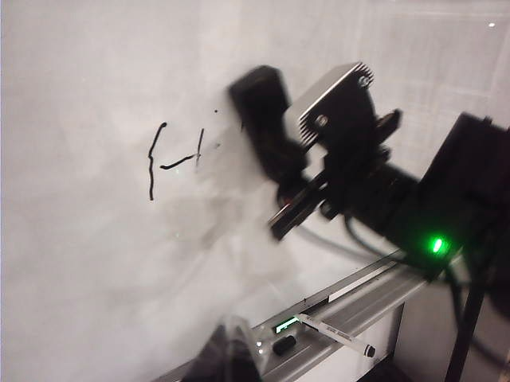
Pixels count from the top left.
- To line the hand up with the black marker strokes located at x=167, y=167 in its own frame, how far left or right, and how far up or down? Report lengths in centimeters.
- You'd move 8.1cm left and 6.5cm down.
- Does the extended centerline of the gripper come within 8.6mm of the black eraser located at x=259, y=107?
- No
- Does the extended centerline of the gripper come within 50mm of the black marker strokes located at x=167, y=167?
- No
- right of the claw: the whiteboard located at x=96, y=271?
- No
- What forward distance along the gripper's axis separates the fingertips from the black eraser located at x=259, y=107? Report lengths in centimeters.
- About 28.7cm along the axis.
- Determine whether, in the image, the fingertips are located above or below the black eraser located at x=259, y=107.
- The fingertips appear below the black eraser located at x=259, y=107 in the image.
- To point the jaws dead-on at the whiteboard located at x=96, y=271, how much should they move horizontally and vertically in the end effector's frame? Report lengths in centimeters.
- Shift 14.2cm left and 14.3cm down.
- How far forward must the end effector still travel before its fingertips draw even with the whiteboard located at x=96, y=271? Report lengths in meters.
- Around 0.187m forward.
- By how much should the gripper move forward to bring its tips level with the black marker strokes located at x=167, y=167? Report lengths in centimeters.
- Around 24.2cm forward.
